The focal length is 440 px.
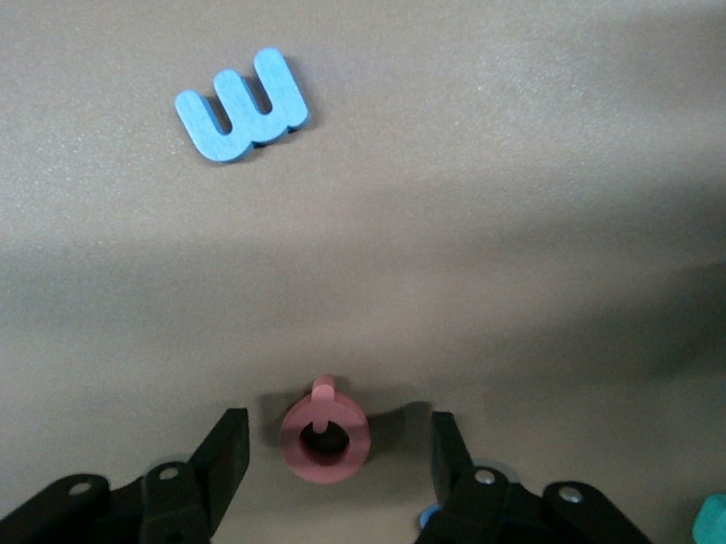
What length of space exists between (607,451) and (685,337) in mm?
52

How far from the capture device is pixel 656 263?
0.153m

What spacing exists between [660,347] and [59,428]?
8.79 inches

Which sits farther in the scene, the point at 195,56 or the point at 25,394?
the point at 25,394

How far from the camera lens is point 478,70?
0.139 meters

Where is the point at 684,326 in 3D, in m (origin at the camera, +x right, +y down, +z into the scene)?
(0.115, 0.018, 0.158)

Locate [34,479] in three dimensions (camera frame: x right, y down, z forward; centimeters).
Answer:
(-12.6, 7.7, 16.5)

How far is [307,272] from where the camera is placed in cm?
15.1

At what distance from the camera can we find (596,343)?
15.8cm

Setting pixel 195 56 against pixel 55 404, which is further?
pixel 55 404

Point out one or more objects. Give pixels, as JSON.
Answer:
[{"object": "pink ring-shaped letter", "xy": [326, 435]}]

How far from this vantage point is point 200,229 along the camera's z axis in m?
0.147

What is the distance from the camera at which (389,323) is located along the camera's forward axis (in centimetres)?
15.5

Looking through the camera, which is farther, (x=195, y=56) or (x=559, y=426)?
(x=559, y=426)

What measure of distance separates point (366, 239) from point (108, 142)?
90 millimetres

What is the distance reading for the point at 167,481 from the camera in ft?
0.356

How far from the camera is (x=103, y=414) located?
0.526 feet

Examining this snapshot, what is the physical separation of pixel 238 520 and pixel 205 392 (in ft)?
0.181
